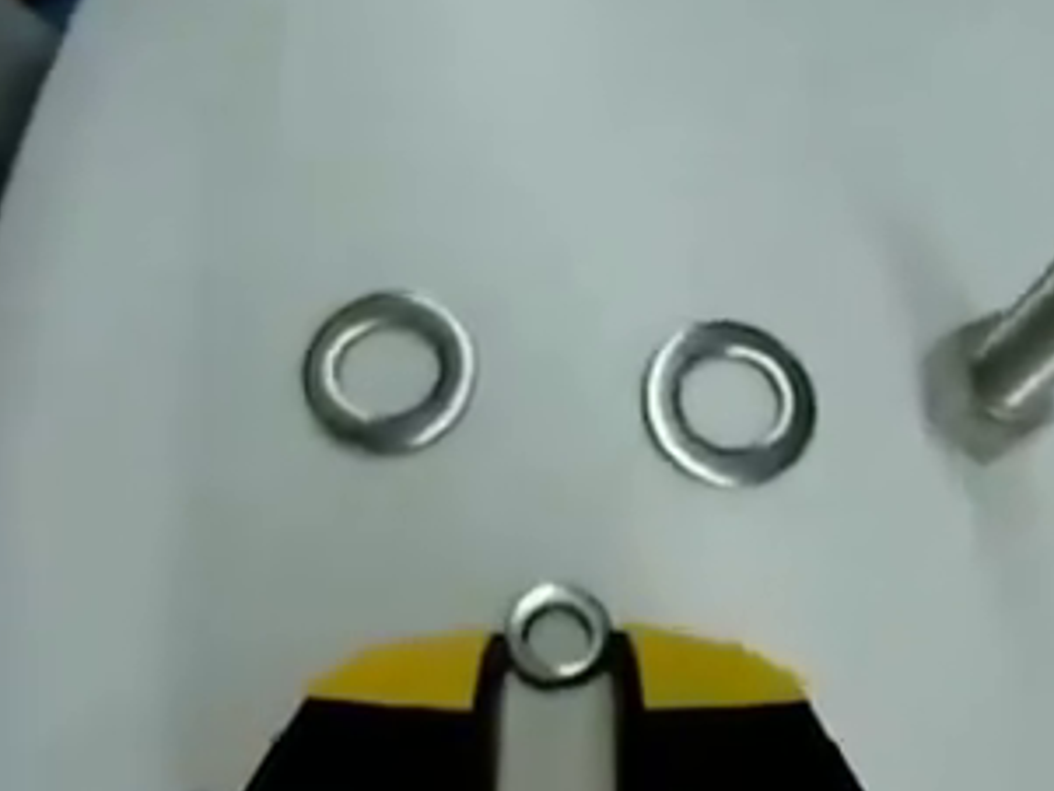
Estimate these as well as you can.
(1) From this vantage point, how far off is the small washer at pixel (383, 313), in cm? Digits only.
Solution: 15.6
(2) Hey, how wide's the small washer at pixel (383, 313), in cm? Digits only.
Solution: 3.6
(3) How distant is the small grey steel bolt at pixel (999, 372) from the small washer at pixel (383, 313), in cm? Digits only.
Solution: 12.8
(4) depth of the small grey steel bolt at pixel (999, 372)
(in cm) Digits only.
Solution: 12.5
